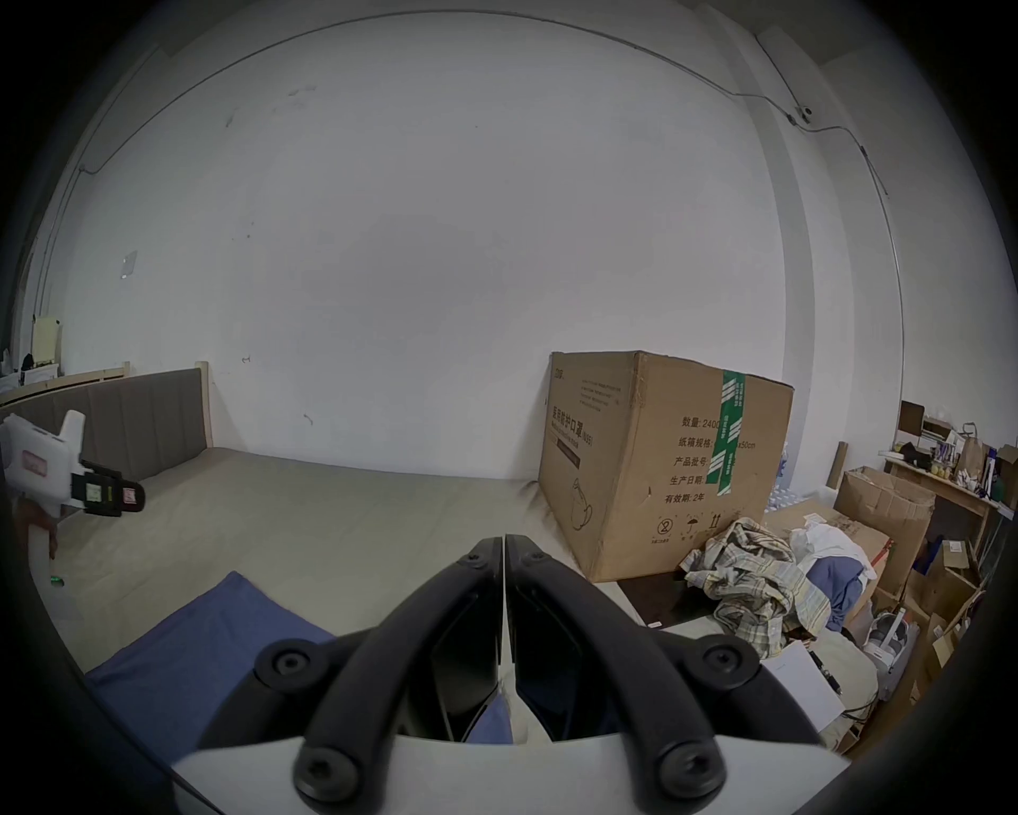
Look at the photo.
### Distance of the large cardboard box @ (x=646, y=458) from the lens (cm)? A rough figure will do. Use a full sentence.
The depth at the large cardboard box @ (x=646, y=458) is 53 centimetres.

